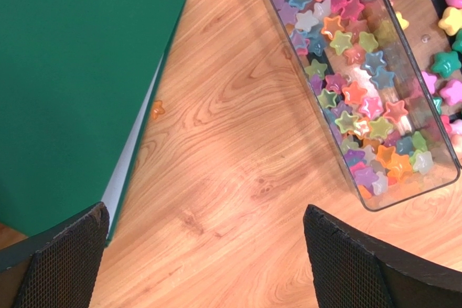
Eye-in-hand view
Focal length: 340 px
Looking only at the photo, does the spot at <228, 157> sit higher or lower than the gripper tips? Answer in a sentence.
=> In the photo, the spot at <228, 157> appears higher than the gripper tips.
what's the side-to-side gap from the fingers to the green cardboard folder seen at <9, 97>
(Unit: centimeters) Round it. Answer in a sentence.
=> In the left-right direction, the green cardboard folder seen at <9, 97> is displaced from the claw by 21 centimeters to the left.
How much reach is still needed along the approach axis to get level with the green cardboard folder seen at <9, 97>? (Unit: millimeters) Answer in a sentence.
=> Along the tool axis, the green cardboard folder seen at <9, 97> sits beyond the tool tip by 201 millimeters.
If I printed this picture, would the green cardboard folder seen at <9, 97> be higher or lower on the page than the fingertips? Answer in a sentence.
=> The green cardboard folder seen at <9, 97> is higher in the picture.
